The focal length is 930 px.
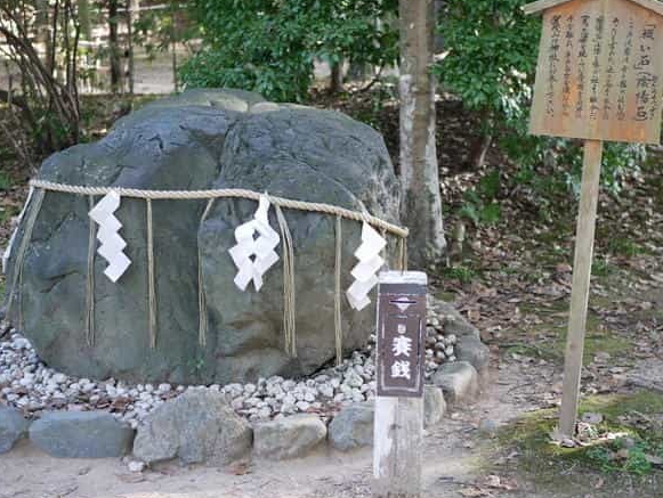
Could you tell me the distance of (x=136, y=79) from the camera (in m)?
16.6

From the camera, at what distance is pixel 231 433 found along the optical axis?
4715 mm

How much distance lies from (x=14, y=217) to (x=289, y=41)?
352 centimetres

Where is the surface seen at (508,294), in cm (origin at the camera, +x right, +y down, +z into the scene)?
(148, 38, 769)

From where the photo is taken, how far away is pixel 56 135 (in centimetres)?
1060

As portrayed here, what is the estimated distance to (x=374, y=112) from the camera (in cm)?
976

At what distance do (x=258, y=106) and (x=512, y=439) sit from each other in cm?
277

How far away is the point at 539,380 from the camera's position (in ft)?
19.4

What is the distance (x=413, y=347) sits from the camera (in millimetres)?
3954

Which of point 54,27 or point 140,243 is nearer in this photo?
point 140,243

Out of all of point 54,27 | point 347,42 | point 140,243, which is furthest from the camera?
point 54,27

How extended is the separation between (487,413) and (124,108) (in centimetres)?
806

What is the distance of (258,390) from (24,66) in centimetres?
654

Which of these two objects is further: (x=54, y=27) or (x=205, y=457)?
(x=54, y=27)

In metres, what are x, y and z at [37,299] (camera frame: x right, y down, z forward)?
(-1.77, 0.30, 5.62)

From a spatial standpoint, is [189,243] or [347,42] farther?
[347,42]

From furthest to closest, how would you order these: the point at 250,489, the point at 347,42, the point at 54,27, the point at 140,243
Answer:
the point at 54,27
the point at 347,42
the point at 140,243
the point at 250,489

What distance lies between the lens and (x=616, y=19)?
448 cm

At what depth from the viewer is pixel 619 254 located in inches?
346

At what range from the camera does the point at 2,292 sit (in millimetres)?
7563

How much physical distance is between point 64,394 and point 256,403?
3.87 ft

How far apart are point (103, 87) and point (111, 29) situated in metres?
1.19

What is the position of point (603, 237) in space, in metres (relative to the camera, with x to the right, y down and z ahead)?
(2.71, -0.11, 9.20)
